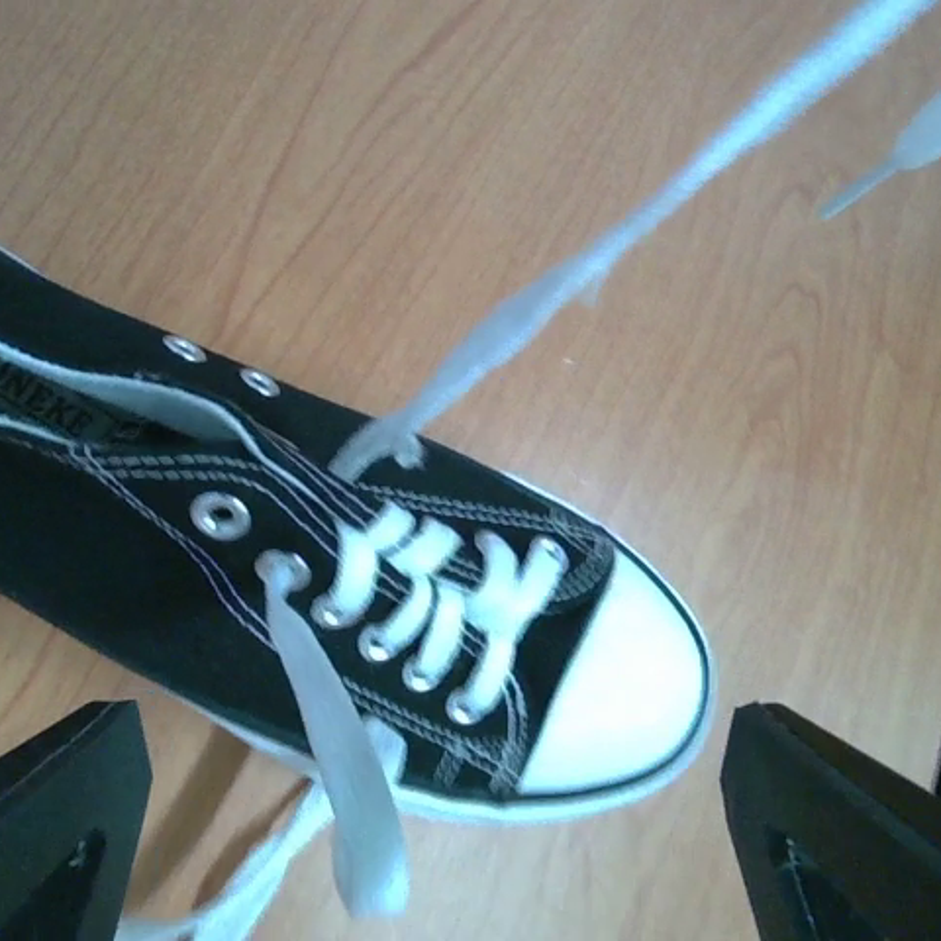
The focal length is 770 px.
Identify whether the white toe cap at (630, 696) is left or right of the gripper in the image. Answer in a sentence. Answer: With the gripper as reference, the white toe cap at (630, 696) sits to the right.
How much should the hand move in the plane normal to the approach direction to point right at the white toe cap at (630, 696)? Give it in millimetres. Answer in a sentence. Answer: To center the white toe cap at (630, 696) on the tool axis, the gripper moves 51 millimetres right and 64 millimetres down.
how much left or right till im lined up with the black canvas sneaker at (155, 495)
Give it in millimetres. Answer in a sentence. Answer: In the left-right direction, the black canvas sneaker at (155, 495) is displaced from the claw by 48 millimetres left.
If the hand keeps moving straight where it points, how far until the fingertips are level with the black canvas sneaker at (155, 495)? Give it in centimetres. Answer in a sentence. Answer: The remaining forward travel before the fingers are even with the black canvas sneaker at (155, 495) is 4.5 centimetres.
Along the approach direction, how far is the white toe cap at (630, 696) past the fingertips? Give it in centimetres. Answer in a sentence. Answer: The forward offset of the white toe cap at (630, 696) from the gripper's fingertips along the approach axis is 8.4 centimetres.
